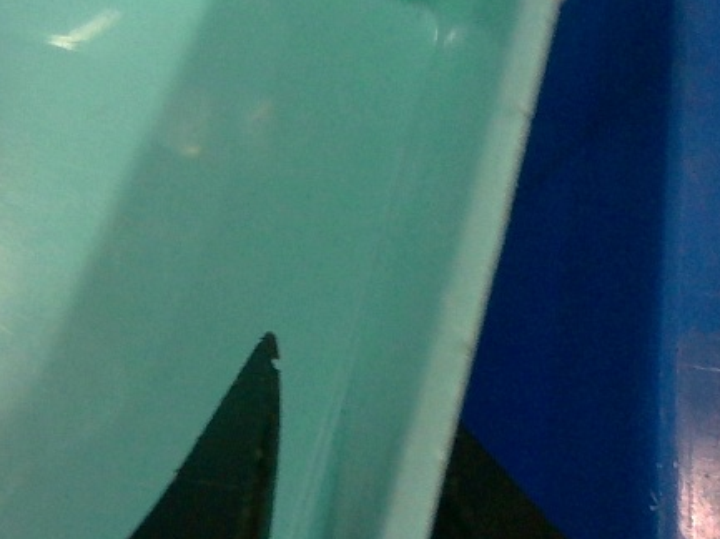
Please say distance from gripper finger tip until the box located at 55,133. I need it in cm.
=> 10.9
